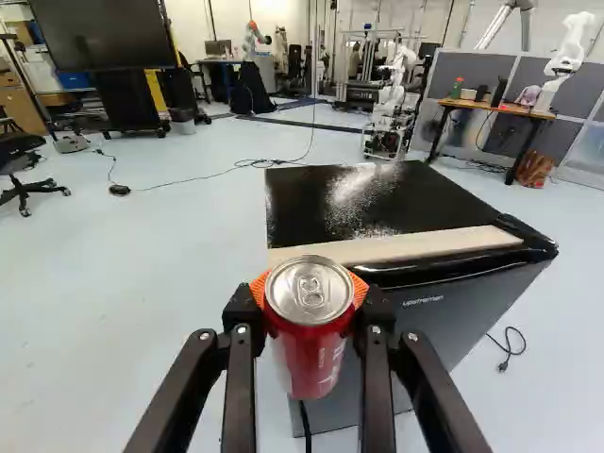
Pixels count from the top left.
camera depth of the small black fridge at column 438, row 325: 16.8 inches
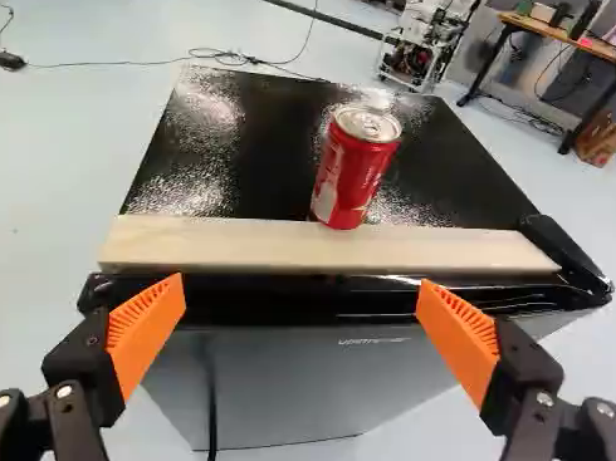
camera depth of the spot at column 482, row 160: 17.3 inches
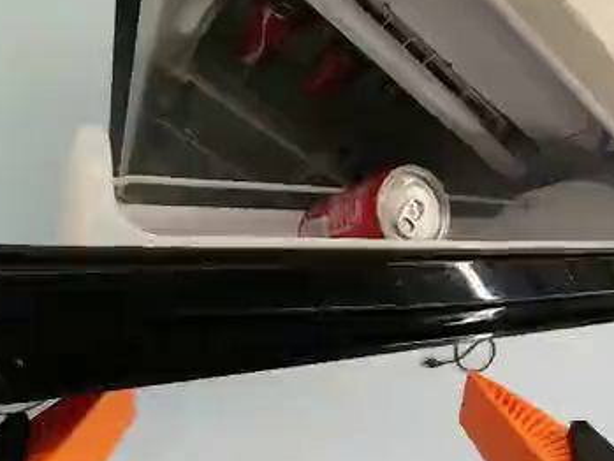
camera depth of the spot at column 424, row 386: 45.4 inches
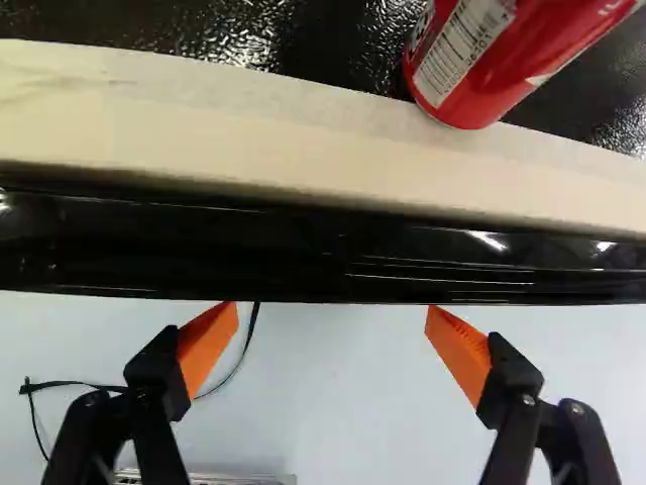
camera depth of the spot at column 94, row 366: 27.7 inches
